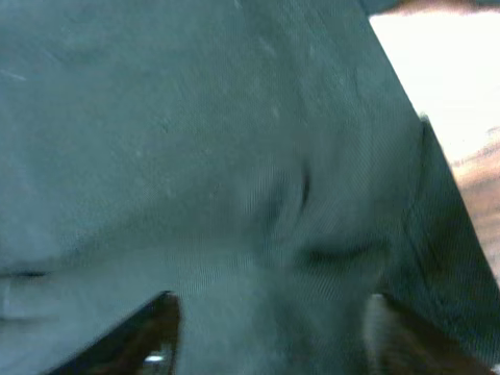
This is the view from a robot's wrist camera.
**Question:** Next target the cloth located at (191, 151): what gripper-frame move gets the fingertips there?
A. right by 4 centimeters, then down by 2 centimeters, then forward by 8 centimeters
B. left by 4 centimeters, then up by 2 centimeters, then forward by 8 centimeters
C. left by 4 centimeters, then down by 2 centimeters, then forward by 8 centimeters
D. right by 4 centimeters, then up by 2 centimeters, then forward by 8 centimeters
**Answer:** B

